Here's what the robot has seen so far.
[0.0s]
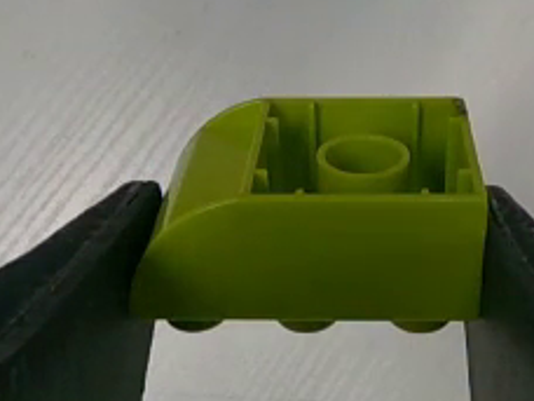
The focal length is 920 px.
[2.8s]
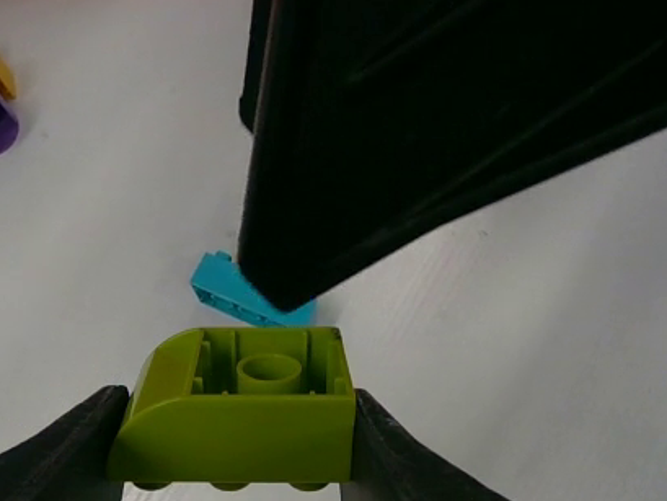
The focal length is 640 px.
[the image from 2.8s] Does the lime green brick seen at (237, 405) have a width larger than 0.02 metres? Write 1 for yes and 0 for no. 1
